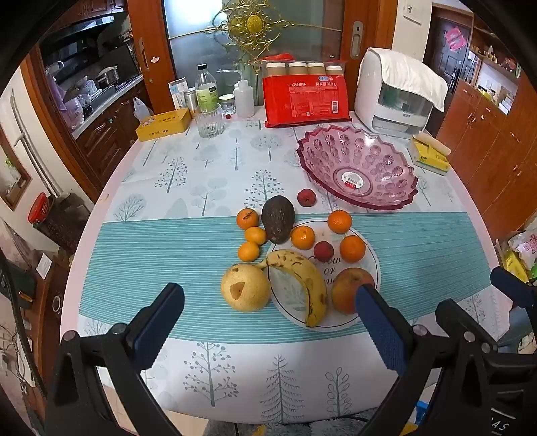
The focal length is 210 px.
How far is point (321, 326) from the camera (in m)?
0.280
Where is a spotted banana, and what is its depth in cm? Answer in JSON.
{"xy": [303, 282], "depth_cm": 29.8}
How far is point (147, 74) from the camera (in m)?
0.524
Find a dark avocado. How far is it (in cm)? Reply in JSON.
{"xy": [277, 219], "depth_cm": 33.3}
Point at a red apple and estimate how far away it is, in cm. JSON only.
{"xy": [349, 288], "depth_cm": 25.9}
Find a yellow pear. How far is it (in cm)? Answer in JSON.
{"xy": [244, 291], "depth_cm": 26.1}
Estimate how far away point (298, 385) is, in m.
0.230
